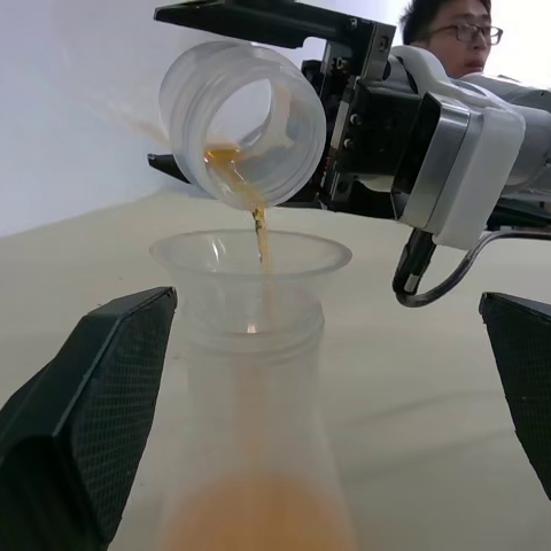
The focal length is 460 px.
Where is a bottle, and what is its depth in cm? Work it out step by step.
Position in the image: (220, 106)
Edges: (216, 42), (274, 205)
Size in pixels = √((274 - 216)² + (205 - 42)²) = 173 px
Physical size ≈ 6.5 cm
Distance from the camera = focal length · physical size / size in pixels = 460 · 6.5 / 173 = 17.3 cm
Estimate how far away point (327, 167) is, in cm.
18.0
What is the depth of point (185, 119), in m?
0.17
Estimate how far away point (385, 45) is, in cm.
16.5
